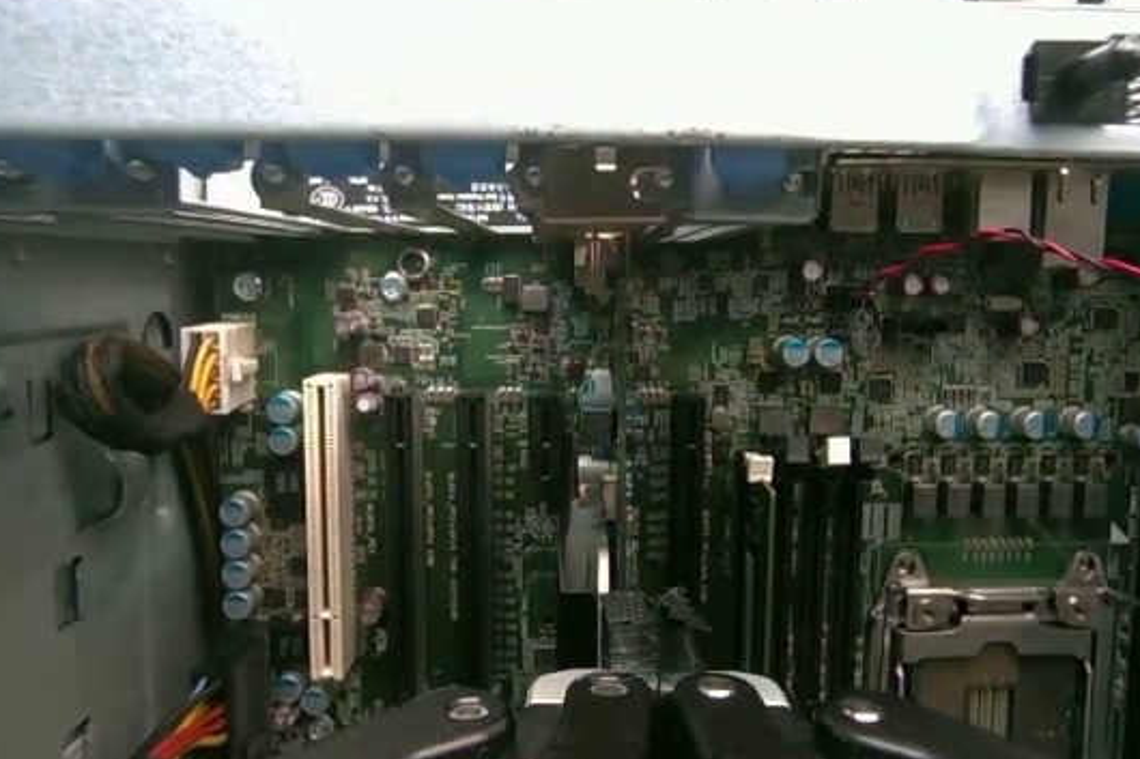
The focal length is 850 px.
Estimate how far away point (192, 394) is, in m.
0.21
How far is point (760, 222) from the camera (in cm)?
13.9
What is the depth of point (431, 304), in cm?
24.3
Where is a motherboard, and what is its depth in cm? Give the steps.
Position in the image: (831, 454)
Endpoints: (223, 447), (1138, 475)
Size in pixels = √((1138 - 223)² + (475 - 447)²) = 915 px
True size ≈ 27.3 cm
Depth = focal length × true size / size in pixels = 850 × 27.3 / 915 = 25.4 cm
